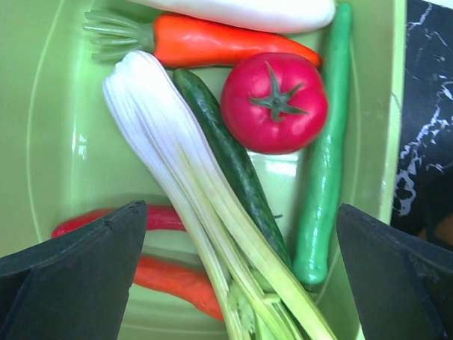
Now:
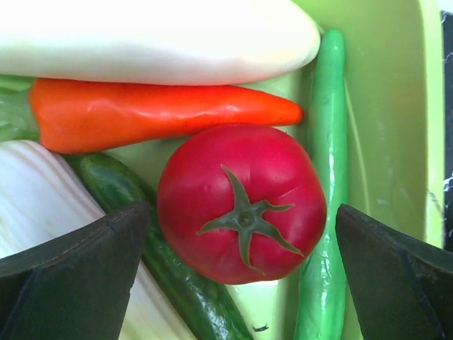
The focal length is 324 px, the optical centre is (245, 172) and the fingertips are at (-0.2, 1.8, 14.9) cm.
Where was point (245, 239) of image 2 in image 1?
[275, 114]
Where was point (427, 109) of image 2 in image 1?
[393, 53]
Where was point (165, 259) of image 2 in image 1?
[219, 140]
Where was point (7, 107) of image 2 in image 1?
[138, 30]
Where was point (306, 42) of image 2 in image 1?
[325, 7]
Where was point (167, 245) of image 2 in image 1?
[222, 128]
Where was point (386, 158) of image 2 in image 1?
[372, 83]
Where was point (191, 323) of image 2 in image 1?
[232, 187]
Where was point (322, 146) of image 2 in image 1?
[331, 78]
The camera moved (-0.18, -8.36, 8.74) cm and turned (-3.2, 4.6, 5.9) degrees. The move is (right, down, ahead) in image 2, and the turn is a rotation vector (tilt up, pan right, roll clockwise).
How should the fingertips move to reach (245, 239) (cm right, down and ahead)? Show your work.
Same point in image 1: (275, 114)
Lens distortion: small
Without the rotation = (275, 114) rotated by (3.2, -4.6, -5.9) degrees = (242, 94)
Disparity in y = 94 - 239 = -145 px
Pixels from centre = 94 - 172 = -78 px
Depth = (focal length * move down - pixels from centre * move ahead) / disparity = (324 * (-8.36) - (-78) * 8.74) / (-145) = (-2708.64 - (-681.72)) / (-145) = -2026.92 / (-145) = 14.0 cm
Right of the camera = (x - centre x) * depth / focal length = (245 - 245) * 14.0 / 324 = 0.0 cm
Down from the camera = (y - centre y) * depth / focal length = (239 - 172) * 14.0 / 324 = 2.9 cm
From the fingertips = (right, down, depth) - fingertips = (0.0, 2.9, 14.0) - (-0.2, 1.8, 14.9) = (0.2, 1.1, -0.9) cm
Between the fingers? yes
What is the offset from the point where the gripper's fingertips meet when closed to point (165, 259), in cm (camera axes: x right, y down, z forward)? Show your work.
Same point in image 1: (219, 140)
Lens distortion: small
Without the rotation = (219, 140) rotated by (3.2, -4.6, -5.9) degrees = (188, 125)
Disparity in y = 125 - 259 = -134 px
Pixels from centre = 125 - 172 = -47 px
Depth = (focal length * move down - pixels from centre * move ahead) / disparity = (324 * (-8.36) - (-47) * 8.74) / (-134) = (-2708.64 - (-410.78)) / (-134) = -2297.86 / (-134) = 17.1 cm
Right of the camera = (x - centre x) * depth / focal length = (165 - 245) * 17.1 / 324 = -4.2 cm
Down from the camera = (y - centre y) * depth / focal length = (259 - 172) * 17.1 / 324 = 4.6 cm
From the fingertips = (right, down, depth) - fingertips = (-4.2, 4.6, 17.1) - (-0.2, 1.8, 14.9) = (-4.0, 2.8, 2.2) cm
Between the fingers? no
